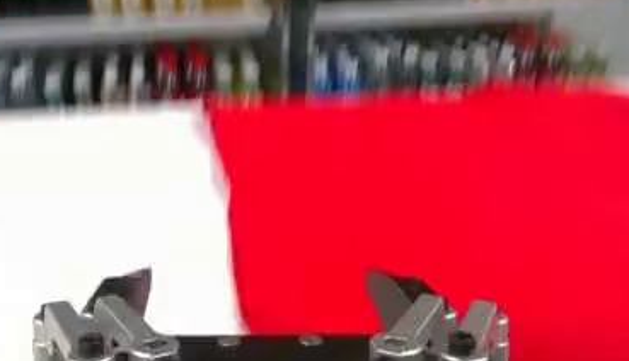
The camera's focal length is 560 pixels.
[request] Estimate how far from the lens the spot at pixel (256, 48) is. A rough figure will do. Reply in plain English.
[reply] 1.44 m from the camera.
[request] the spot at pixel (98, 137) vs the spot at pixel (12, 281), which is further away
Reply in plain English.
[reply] I'd go with the spot at pixel (98, 137).
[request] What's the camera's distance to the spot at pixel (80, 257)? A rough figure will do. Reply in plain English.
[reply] 0.33 m, roughly.
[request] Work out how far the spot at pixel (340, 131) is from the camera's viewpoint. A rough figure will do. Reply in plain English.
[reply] The spot at pixel (340, 131) sits about 0.50 m away.
